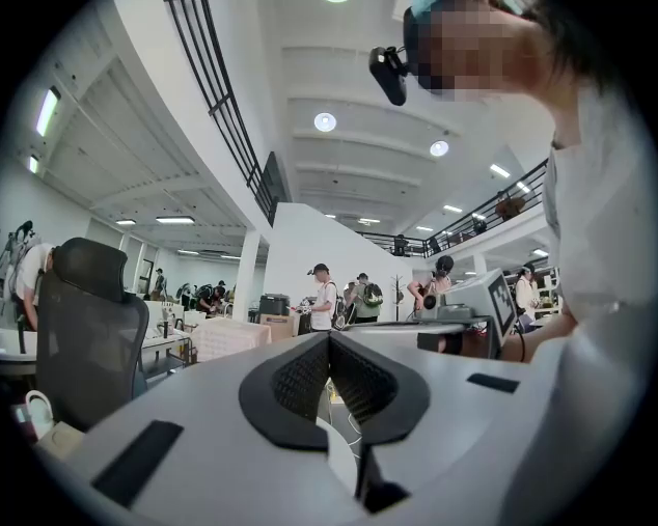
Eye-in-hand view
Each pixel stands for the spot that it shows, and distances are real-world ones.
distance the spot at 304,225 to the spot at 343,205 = 14 ft.
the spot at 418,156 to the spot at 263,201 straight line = 18 ft.
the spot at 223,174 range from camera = 5 ft.
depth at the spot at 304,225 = 14 ft.
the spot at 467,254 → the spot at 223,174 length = 20 ft.
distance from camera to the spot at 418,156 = 15 ft.
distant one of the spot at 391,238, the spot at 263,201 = The spot at 391,238.
